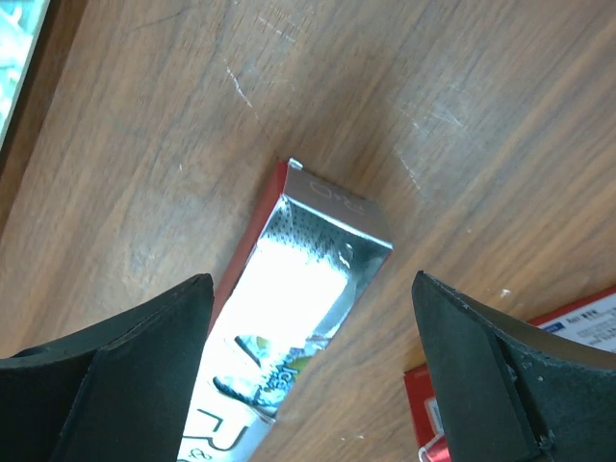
Query: How far is the surface at 118,58 located from the red toothpaste carton @ 318,242?
Result: Roughly 0.110 m.
Query: How do the surface at 11,215 and the surface at 263,241 compare, which is closer to the camera?
Result: The surface at 263,241.
Query: Is the red toothpaste carton @ 318,242 in excess of 0.084 m from the lens?
Result: Yes.
